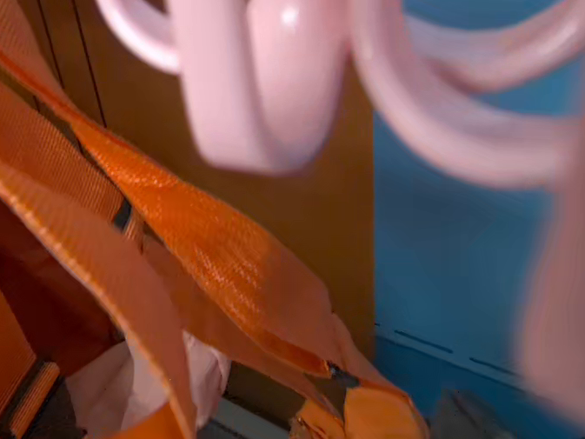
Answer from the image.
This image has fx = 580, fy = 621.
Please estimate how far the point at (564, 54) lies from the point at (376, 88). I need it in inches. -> 0.8 in
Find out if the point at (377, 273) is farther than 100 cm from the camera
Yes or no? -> No
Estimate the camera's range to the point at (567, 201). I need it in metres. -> 0.077 m
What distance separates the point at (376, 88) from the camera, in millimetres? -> 74 mm
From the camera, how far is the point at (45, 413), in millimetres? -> 285 mm
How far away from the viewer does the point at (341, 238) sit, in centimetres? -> 41.0 cm
